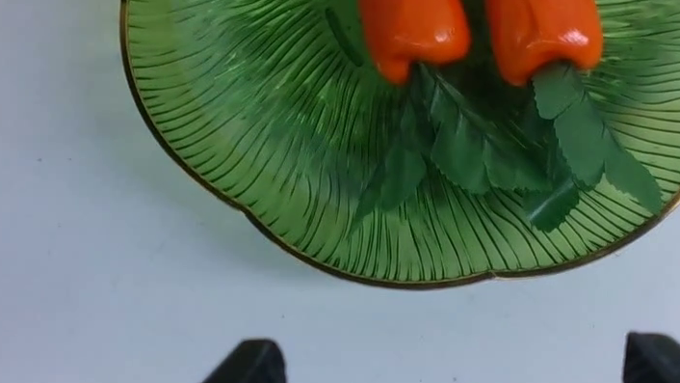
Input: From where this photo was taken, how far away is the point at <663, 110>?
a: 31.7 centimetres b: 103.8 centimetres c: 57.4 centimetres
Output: a: 31.7 centimetres
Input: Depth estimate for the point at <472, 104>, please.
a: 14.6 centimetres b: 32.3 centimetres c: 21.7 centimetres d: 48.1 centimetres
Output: b: 32.3 centimetres
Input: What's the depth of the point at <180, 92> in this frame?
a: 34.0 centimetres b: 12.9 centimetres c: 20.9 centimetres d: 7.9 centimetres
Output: a: 34.0 centimetres
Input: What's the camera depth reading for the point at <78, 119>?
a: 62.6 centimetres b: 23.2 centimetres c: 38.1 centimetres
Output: c: 38.1 centimetres
